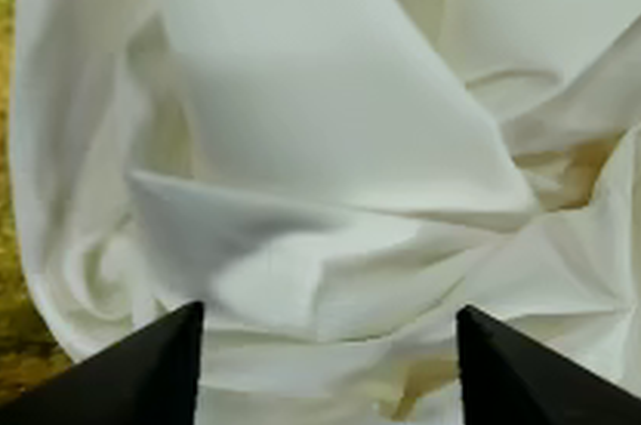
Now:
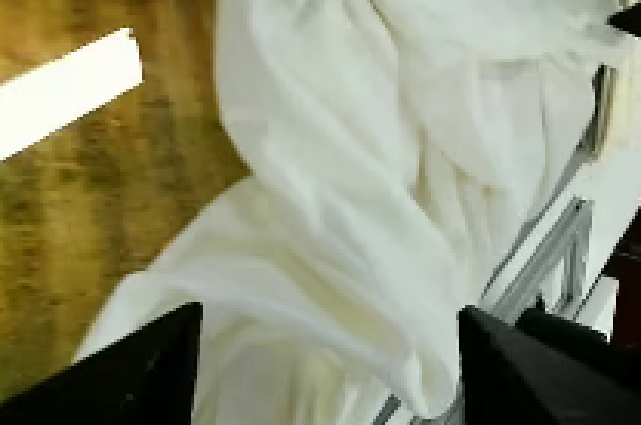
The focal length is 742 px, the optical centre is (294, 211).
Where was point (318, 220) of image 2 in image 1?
out of view
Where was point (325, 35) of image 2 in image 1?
out of view
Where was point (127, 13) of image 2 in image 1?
out of view
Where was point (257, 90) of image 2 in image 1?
out of view
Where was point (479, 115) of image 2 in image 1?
out of view
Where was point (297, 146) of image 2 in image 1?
out of view
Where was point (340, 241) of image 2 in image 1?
out of view
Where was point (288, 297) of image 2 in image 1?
out of view
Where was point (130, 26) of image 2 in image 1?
out of view
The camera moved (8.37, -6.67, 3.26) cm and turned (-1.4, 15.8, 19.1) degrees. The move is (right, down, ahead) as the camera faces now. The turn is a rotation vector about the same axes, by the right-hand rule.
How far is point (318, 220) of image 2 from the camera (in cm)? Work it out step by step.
In image 1: out of view, so can't triangulate
Estimated depth ≈ 28.8 cm
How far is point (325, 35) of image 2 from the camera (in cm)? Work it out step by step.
In image 1: out of view, so can't triangulate
Estimated depth ≈ 28.1 cm
